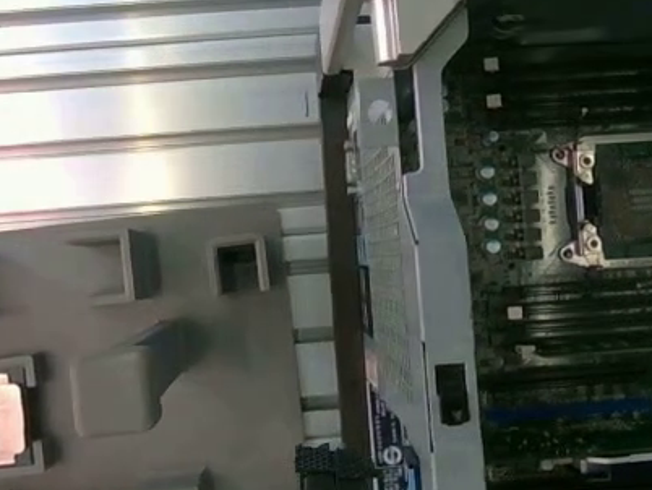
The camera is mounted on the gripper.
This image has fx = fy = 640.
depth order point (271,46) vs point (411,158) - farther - point (271,46)
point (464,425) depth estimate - 21.0 centimeters
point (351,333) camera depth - 36.2 centimeters
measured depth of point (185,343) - 36.4 centimeters
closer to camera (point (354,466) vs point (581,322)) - point (354,466)
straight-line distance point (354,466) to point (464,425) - 7.0 centimeters
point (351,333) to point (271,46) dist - 17.4 centimeters
